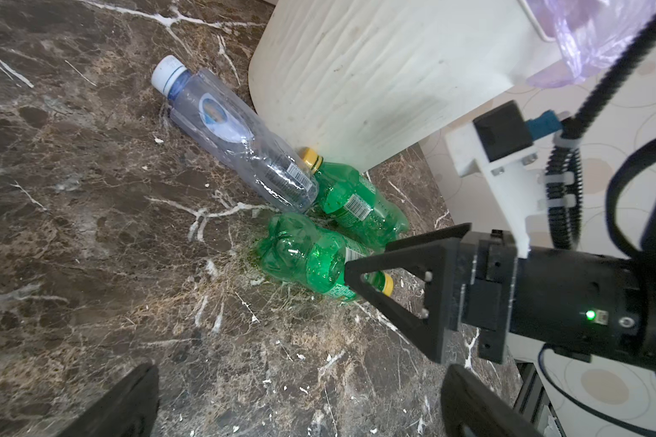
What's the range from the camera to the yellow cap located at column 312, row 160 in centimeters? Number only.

32.0

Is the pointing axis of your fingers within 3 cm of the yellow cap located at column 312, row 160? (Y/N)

Y.

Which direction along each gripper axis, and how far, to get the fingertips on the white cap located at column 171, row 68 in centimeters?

left: 11.0 / up: 8.6 / forward: 22.1

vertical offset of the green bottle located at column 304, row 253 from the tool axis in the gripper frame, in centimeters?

down: 5.7

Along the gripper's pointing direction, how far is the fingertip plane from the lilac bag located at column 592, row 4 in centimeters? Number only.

14.8

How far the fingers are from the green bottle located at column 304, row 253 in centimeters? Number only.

17.0

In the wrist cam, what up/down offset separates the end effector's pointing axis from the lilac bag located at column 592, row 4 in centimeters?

up: 12.0

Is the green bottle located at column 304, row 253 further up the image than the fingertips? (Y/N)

Y.

